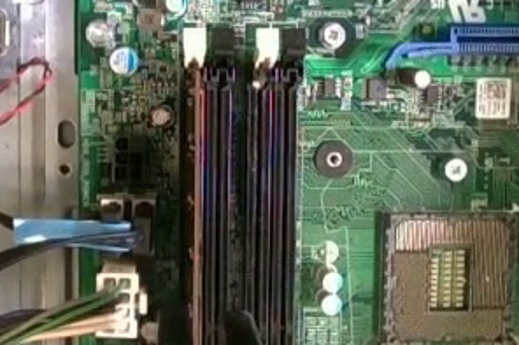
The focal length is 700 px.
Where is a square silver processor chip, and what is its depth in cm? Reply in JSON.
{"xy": [449, 261], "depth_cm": 22.2}
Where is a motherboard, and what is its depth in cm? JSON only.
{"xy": [395, 67], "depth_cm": 21.9}
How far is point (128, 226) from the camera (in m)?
0.198
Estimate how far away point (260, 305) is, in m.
0.215
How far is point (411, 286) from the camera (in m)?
0.221
